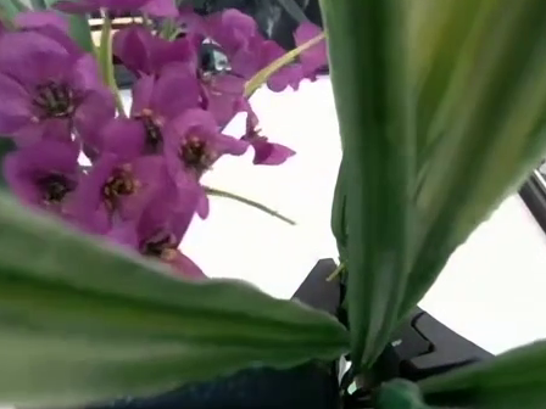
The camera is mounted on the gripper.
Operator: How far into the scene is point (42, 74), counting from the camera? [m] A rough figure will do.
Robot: Looks like 0.11m.
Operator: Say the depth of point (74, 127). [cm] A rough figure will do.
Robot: Depth: 11cm.
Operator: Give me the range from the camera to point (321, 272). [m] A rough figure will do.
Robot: Depth: 0.09m.
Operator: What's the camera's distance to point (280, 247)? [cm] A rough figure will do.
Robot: Close to 41cm.
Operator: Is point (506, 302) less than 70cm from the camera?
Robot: yep
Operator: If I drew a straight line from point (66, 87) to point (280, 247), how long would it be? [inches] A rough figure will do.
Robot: Straight line: 12in.
